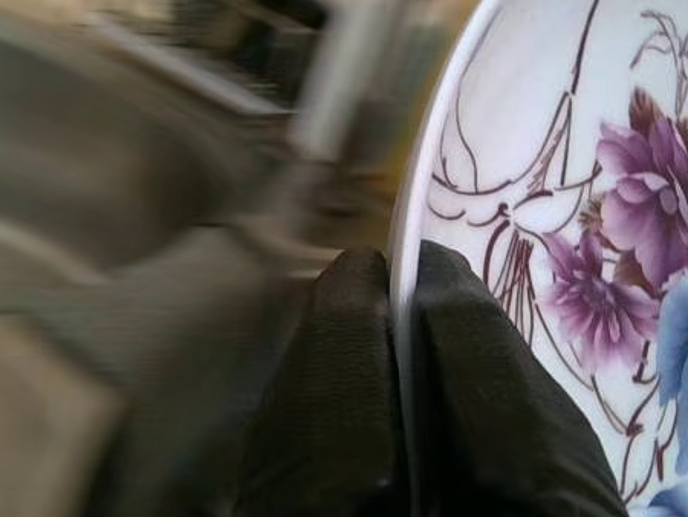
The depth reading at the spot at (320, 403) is 6.2 centimetres.
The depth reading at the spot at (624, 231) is 13.6 centimetres.
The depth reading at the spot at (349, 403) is 6.1 centimetres.
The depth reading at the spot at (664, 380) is 14.0 centimetres.
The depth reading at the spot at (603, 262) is 13.3 centimetres.
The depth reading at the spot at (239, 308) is 26.3 centimetres.
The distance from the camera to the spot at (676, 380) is 14.1 centimetres.
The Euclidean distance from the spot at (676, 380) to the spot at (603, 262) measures 3.4 centimetres.
